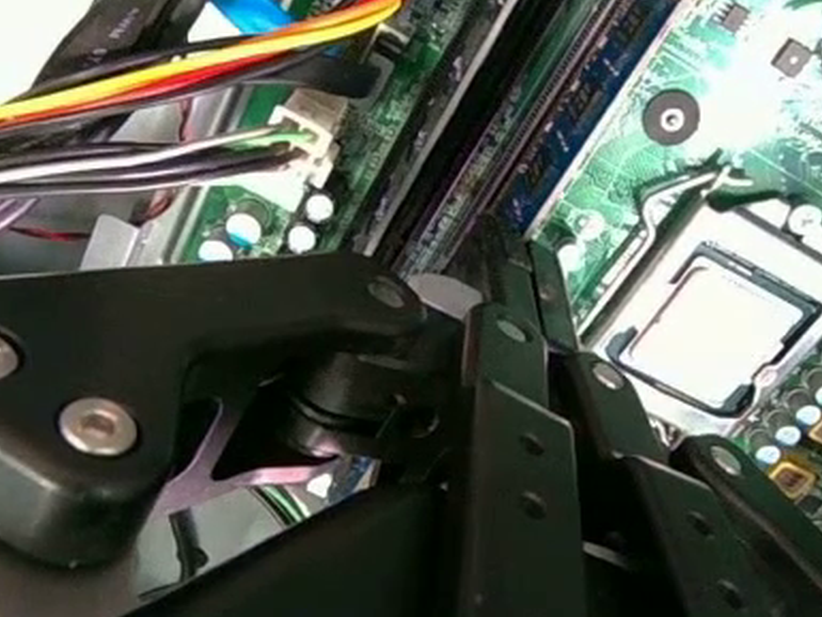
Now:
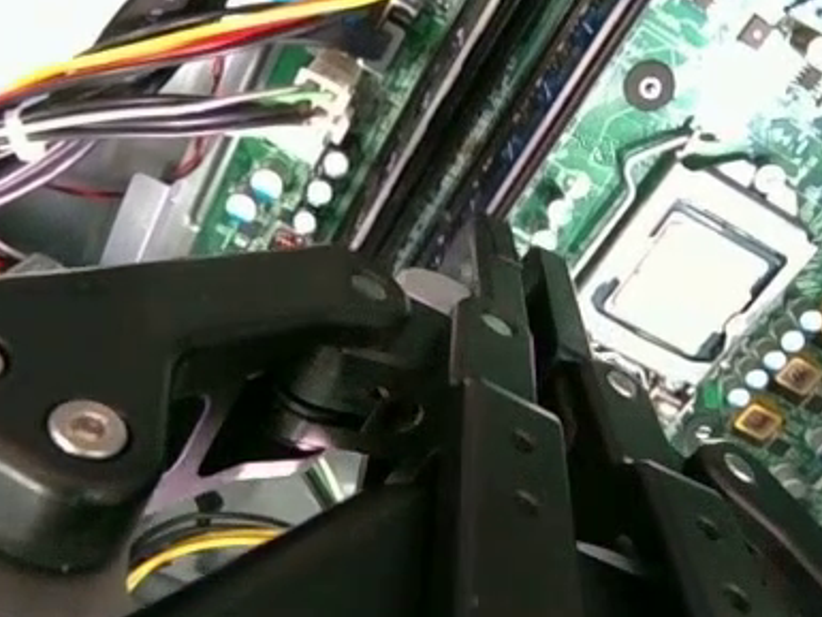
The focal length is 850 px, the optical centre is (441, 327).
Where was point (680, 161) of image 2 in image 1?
[705, 200]
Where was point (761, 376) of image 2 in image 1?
[793, 433]
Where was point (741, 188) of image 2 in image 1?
[774, 230]
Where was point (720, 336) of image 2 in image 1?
[748, 388]
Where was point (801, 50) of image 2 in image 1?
out of view
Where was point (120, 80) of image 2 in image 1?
[63, 128]
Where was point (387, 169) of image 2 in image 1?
[377, 214]
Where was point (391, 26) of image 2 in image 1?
[379, 58]
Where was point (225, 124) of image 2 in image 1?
[190, 174]
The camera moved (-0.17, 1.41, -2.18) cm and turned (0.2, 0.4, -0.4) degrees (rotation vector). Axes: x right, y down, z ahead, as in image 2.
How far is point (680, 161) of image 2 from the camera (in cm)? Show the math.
Same point in image 1: (705, 200)
Lens distortion: small
Corrected for the turn = (705, 200) rotated by (-0.2, -0.4, 0.4) degrees = (699, 205)
Disparity in y = 205 - 161 = 44 px
Pixels from centre = 205 - 327 = -122 px
Depth = (focal length * move down - pixels from centre * move ahead) / disparity = (850 * 1.41 - (-122) * (-2.18)) / 44 = (1198.5 - 265.96) / 44 = 932.54 / 44 = 21.2 cm
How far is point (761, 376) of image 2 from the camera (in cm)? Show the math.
Same point in image 1: (793, 433)
Lens distortion: small
Corrected for the turn = (793, 433) rotated by (-0.2, -0.4, 0.4) degrees = (785, 438)
Disparity in y = 438 - 376 = 62 px
Pixels from centre = 438 - 327 = 111 px
Depth = (focal length * move down - pixels from centre * move ahead) / disparity = (850 * 1.41 - 111 * (-2.18)) / 62 = (1198.5 - (-241.98)) / 62 = 1440.48 / 62 = 23.2 cm
